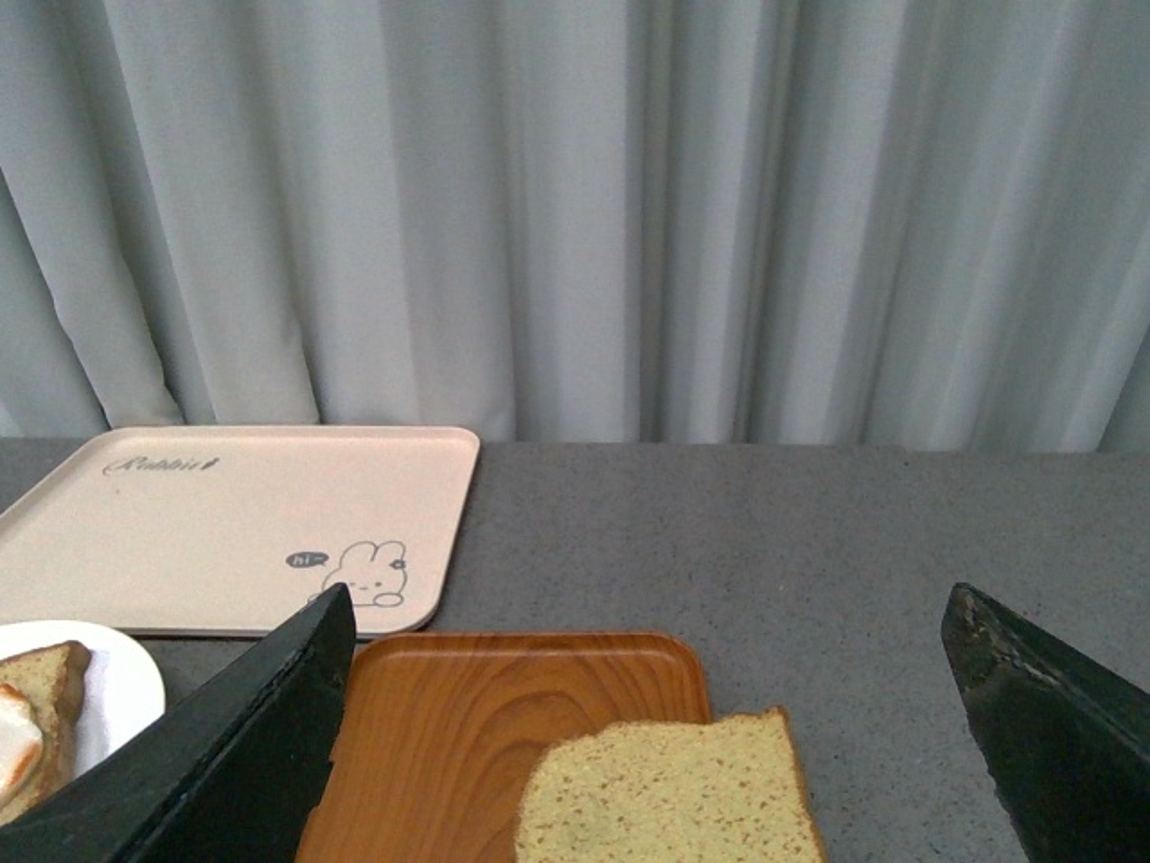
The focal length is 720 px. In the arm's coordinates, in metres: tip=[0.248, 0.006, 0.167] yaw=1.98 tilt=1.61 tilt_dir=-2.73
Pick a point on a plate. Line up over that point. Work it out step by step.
Plate: at (121, 682)
Going straight down, the gripper lands: below the picture
Gap right in the picture: about -0.276 m
Gap up in the picture: about 0.215 m
Picture right, in the arm's axes = (cos(yaw), sin(yaw)) = (cos(1.98), sin(1.98)) = (-0.398, 0.917)
Picture up, in the arm's axes = (-sin(yaw), cos(yaw)) = (-0.917, -0.398)
Move = gap right * picture right + gap up * picture up = -0.276 * (-0.398, 0.917) + 0.215 * (-0.917, -0.398) = (-0.087, -0.339) m
New position = tip + move = (0.248, 0.006) + (-0.087, -0.339) = (0.161, -0.333) m
Distance to move = sqrt((-0.087)^2 + (-0.339)^2) = 0.350 m
Lined up before moving (within 0.02 m)? 0.350 >= 0.02, so no
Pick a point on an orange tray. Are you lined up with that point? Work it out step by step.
Orange tray: at (453, 718)
Going straight down, the gripper lands: below the picture
Gap right in the picture: about -0.089 m
Gap up in the picture: about 0.215 m
Picture right, in the arm's axes = (cos(yaw), sin(yaw)) = (cos(1.98), sin(1.98)) = (-0.398, 0.917)
Picture up, in the arm's axes = (-sin(yaw), cos(yaw)) = (-0.917, -0.398)
Move = gap right * picture right + gap up * picture up = -0.089 * (-0.398, 0.917) + 0.215 * (-0.917, -0.398) = (-0.162, -0.167) m
New position = tip + move = (0.248, 0.006) + (-0.162, -0.167) = (0.086, -0.161) m
Distance to move = sqrt((-0.162)^2 + (-0.167)^2) = 0.233 m
Lined up (within 0.02 m)? 0.233 >= 0.02, so no
